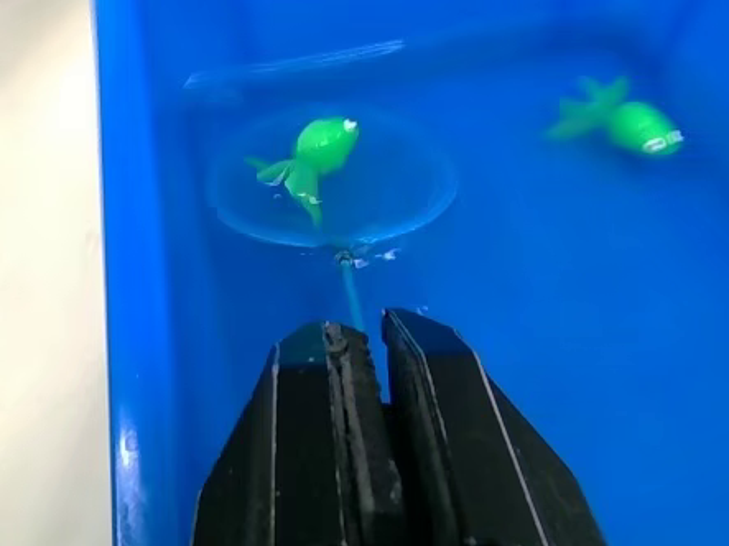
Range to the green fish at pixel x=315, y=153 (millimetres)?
Somewhere near 187 mm.

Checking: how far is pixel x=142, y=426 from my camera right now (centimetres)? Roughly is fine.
Around 9 cm.

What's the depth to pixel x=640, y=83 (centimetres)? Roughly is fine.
Its depth is about 23 cm.

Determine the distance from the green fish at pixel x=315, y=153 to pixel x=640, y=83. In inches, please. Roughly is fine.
Looks like 5 in.

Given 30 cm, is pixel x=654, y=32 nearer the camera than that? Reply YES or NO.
YES

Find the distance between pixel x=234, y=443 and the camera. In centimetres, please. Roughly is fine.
It's 7 cm away.

